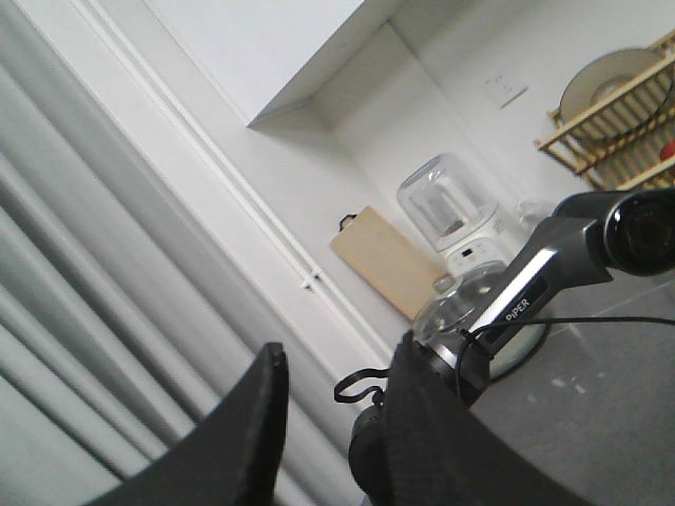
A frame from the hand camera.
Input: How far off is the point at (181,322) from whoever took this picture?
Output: Around 90.1 centimeters
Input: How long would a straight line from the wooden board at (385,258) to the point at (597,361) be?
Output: Around 63.6 centimeters
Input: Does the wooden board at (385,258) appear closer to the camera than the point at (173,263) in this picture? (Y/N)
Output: N
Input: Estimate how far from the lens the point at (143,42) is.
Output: Around 116.5 centimeters
